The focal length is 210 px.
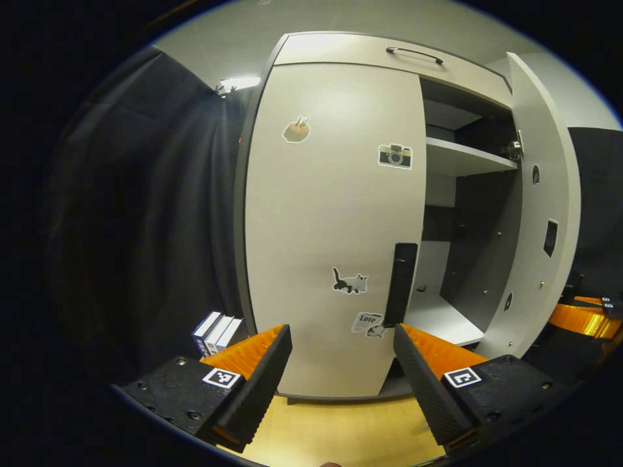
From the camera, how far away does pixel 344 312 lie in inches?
11.56

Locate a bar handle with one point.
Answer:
(415, 53)

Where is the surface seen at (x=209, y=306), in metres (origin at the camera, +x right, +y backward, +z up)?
(-0.471, -0.806, -0.364)

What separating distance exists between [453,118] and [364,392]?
0.836 m

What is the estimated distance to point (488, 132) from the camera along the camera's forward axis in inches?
12.18

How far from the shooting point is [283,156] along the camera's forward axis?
0.860ft

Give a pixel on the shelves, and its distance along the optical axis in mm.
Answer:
(466, 159), 302 mm

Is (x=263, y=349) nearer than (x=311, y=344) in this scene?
Yes

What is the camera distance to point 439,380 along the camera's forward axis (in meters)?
0.057

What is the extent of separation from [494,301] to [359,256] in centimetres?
37.1

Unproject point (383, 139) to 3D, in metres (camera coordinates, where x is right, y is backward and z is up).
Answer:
(0.095, -0.247, 0.149)

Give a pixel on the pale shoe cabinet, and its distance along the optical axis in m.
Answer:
[330, 194], 0.267 m

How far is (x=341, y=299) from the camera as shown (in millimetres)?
290

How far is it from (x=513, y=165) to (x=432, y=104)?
24.6 centimetres

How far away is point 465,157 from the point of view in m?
0.294

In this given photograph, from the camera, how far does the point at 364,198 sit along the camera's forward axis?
0.861 feet

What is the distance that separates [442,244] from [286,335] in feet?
1.966

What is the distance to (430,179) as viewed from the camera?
0.531m

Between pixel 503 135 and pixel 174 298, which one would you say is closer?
pixel 503 135

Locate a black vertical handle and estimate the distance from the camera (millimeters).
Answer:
[400, 283], 243 millimeters
